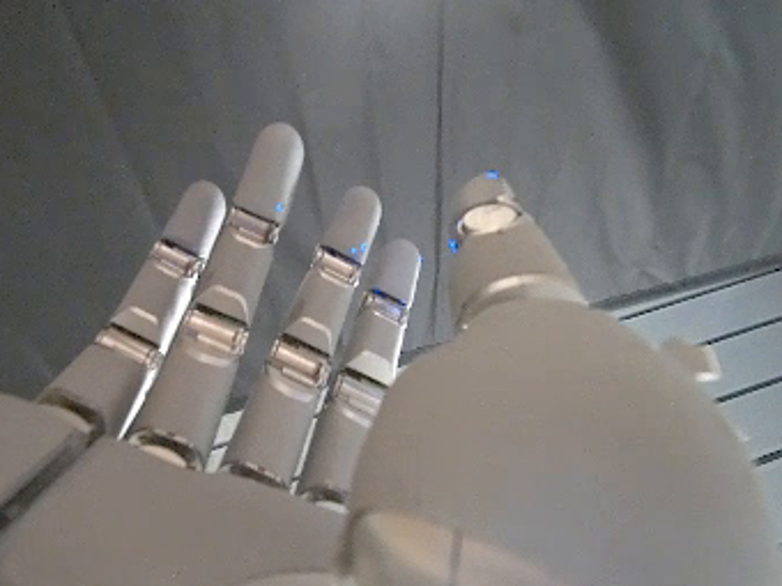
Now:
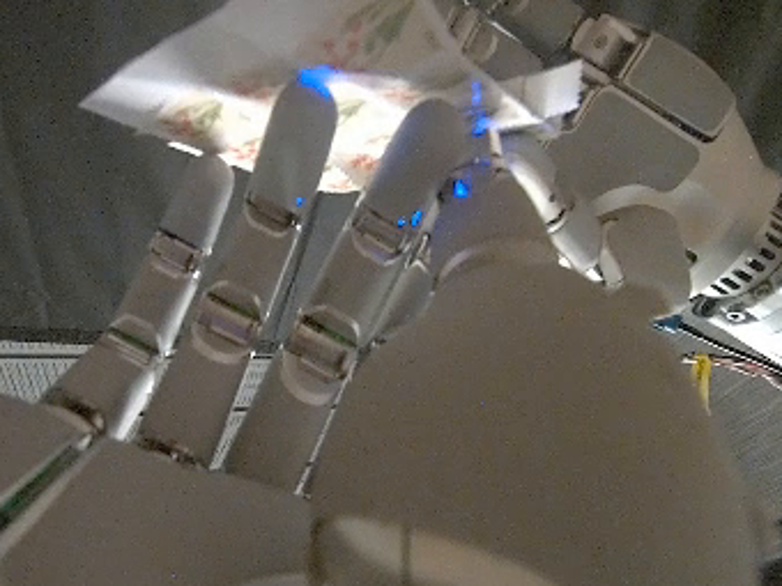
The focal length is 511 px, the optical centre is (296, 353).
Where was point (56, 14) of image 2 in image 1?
[180, 117]
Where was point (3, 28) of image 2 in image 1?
[145, 147]
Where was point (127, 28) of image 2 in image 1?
[237, 102]
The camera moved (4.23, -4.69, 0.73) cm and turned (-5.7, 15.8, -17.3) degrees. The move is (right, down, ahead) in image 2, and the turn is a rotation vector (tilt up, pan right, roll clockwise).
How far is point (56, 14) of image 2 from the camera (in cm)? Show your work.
Same point in image 1: (180, 117)
Lens distortion: small, but non-square pixels can throw off triangulation
Depth by eye ≈ 49.0 cm
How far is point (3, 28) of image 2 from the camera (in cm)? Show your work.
Same point in image 1: (145, 147)
Lens distortion: small, but non-square pixels can throw off triangulation
Depth by eye ≈ 49.0 cm
